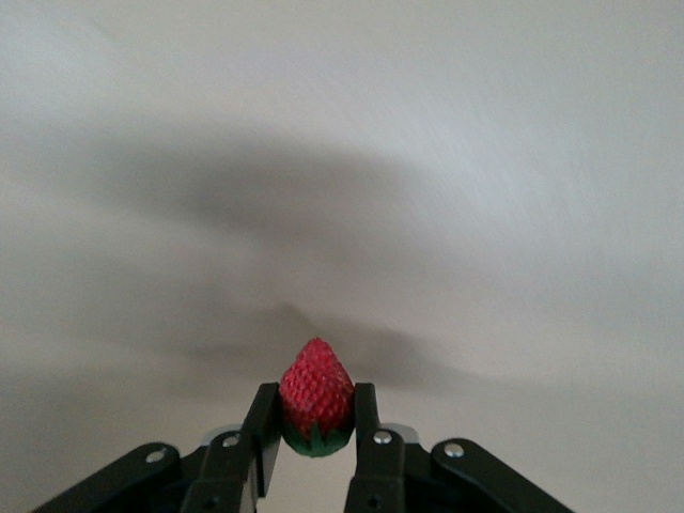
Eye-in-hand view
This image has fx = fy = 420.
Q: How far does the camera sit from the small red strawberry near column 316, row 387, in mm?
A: Roughly 139 mm from the viewpoint.
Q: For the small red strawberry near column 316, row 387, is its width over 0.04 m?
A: No.
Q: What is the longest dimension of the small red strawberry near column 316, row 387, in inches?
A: I'd say 1.6 in.
